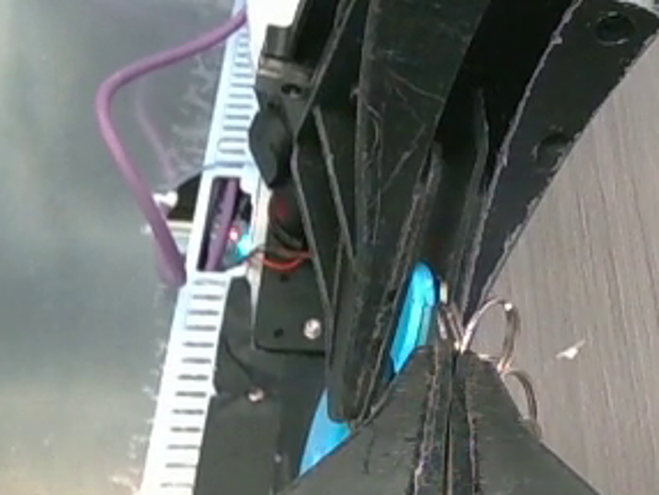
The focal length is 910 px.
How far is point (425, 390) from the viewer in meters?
0.122

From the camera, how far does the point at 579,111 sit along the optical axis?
193 mm

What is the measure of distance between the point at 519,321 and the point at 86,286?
0.263 m

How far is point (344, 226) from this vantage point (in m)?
0.222

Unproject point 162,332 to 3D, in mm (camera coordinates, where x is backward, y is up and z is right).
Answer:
(-548, -50, -96)

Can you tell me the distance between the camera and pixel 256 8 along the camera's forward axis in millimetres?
475

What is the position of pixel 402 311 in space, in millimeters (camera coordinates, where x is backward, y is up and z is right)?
(-212, -15, 17)

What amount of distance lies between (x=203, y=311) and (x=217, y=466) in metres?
0.101

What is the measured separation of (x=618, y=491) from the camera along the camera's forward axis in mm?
486

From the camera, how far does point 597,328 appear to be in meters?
0.552

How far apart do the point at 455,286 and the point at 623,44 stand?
6.6cm

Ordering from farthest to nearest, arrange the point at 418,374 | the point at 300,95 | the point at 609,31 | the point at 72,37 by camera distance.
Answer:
the point at 72,37, the point at 300,95, the point at 609,31, the point at 418,374

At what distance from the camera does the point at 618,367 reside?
53.4 cm

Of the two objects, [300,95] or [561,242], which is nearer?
[300,95]

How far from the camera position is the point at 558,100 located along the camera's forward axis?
0.626ft

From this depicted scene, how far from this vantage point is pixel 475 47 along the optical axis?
7.81 inches

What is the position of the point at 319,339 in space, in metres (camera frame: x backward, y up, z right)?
(-0.537, -0.054, -0.005)

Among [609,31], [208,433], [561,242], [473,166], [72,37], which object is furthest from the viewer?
[72,37]

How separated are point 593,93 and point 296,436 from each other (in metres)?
0.351

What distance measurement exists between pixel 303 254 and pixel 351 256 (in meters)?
0.356

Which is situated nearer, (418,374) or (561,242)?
(418,374)

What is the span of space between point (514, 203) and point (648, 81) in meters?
0.545

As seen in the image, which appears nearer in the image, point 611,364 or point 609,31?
point 609,31
